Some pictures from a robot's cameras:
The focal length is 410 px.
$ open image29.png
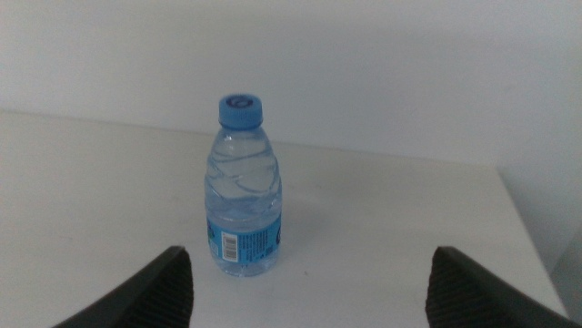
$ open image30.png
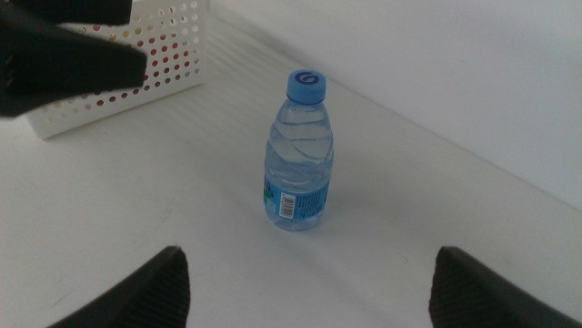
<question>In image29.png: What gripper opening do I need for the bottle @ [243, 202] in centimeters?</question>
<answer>6.1 cm</answer>
